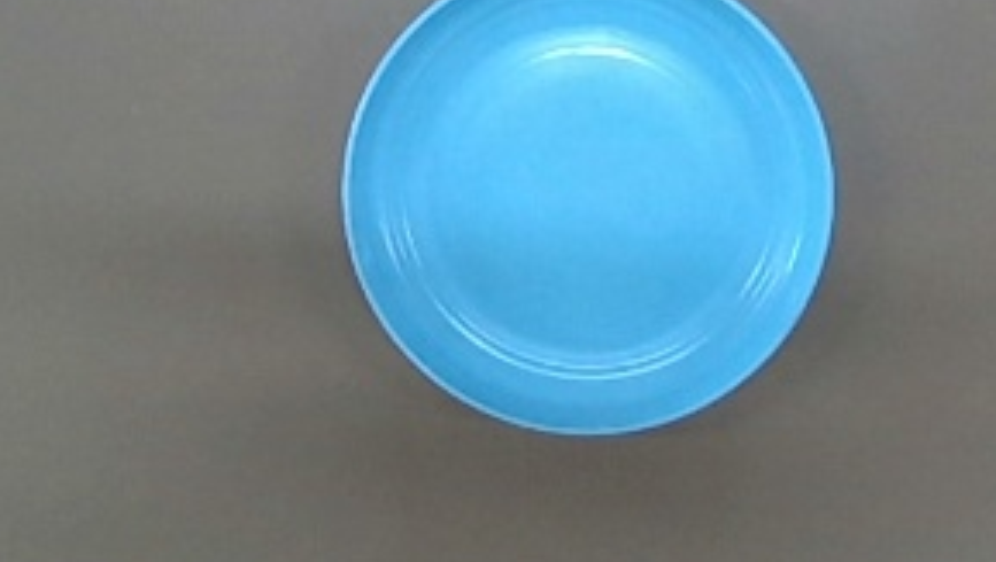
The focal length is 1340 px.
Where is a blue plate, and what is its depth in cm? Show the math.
Location: (591, 163)
Edges: (346, 193), (832, 193)
Size in pixels = 832 - 346 = 486 px
Physical size ≈ 19.5 cm
Distance = focal length * physical size / size in pixels = 1340 * 19.5 / 486 = 53.8 cm
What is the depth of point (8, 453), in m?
0.577
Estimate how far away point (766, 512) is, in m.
0.575
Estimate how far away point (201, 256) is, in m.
0.567
